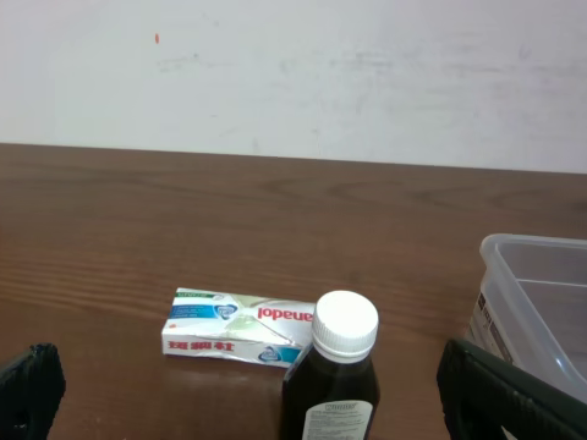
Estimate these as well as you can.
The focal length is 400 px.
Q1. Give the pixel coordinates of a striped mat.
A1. striped mat not found

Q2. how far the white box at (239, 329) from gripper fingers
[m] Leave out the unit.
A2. 0.191

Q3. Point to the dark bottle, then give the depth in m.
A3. (335, 368), 0.187 m

